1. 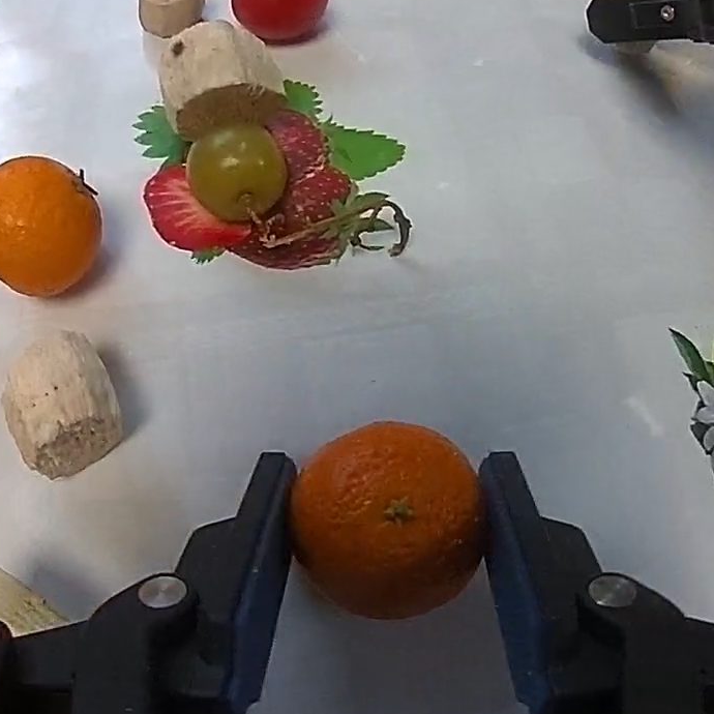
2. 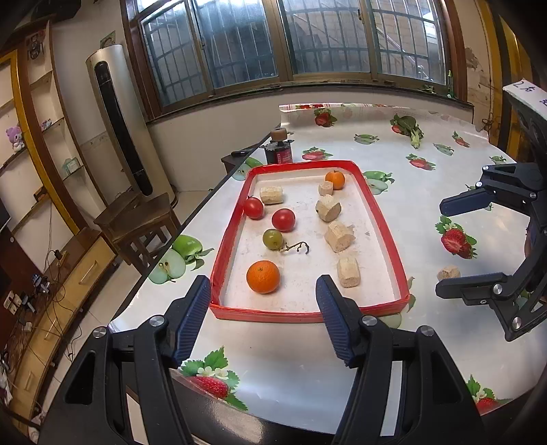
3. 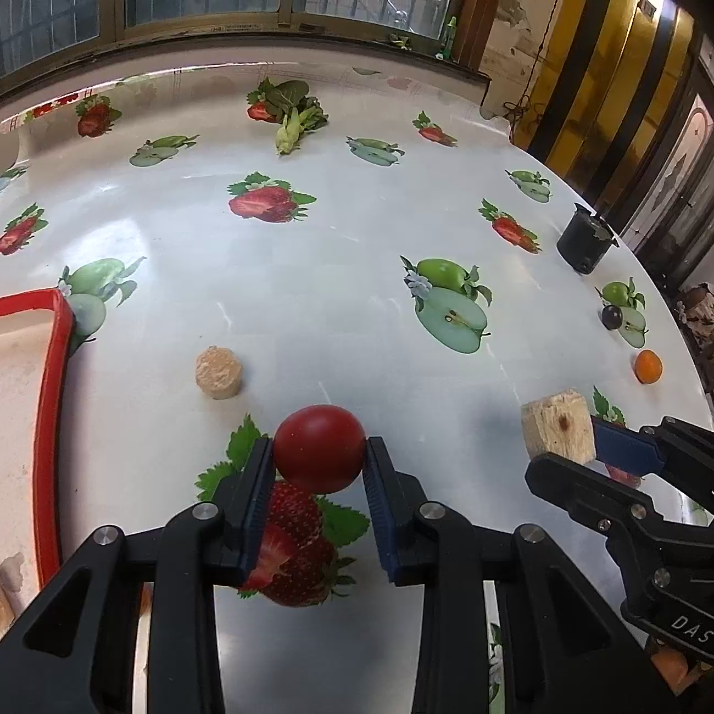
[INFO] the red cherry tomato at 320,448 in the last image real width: 3 cm
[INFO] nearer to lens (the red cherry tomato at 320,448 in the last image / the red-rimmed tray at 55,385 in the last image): the red cherry tomato
